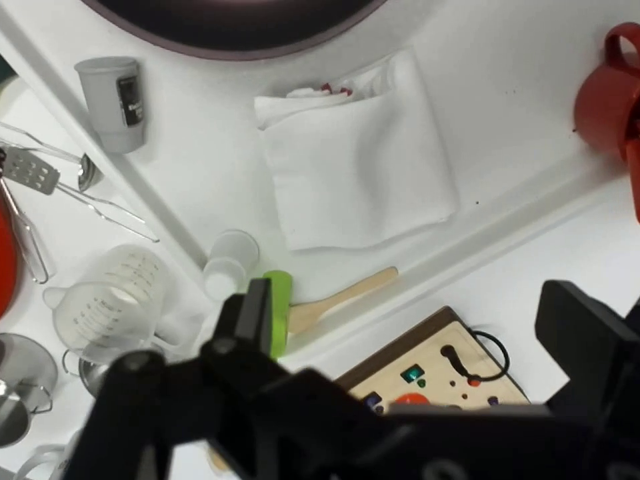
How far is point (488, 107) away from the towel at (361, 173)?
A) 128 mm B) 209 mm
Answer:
A
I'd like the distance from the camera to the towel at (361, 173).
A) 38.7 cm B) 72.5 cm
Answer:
A
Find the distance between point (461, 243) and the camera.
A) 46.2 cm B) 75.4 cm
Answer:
A
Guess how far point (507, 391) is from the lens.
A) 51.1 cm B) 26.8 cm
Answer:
A
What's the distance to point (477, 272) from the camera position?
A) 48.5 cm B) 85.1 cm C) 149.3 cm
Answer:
A
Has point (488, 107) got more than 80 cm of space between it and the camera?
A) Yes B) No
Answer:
B
